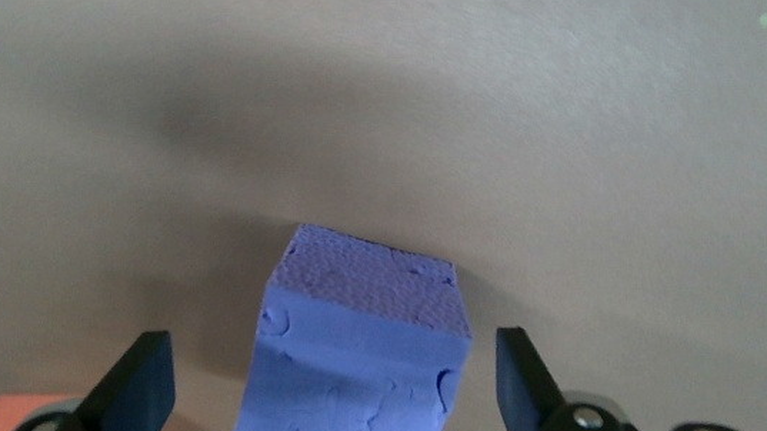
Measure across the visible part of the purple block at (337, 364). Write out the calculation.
Actual span: about 5.6 cm
Endpoints: (255, 346), (456, 392)
Apparent span = sqrt((456 - 255)^2 + (392 - 346)^2) = 206 px
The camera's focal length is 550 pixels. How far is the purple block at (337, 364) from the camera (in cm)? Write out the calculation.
Distance = focal length * actual span / apparent span = 550 * 5.6 / 206 = 15.0 cm
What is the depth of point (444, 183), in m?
0.204
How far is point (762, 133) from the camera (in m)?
0.196
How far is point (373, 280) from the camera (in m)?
0.173
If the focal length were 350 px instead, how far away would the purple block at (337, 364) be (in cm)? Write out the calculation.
Distance = focal length * actual span / apparent span = 350 * 5.6 / 206 = 9.5 cm
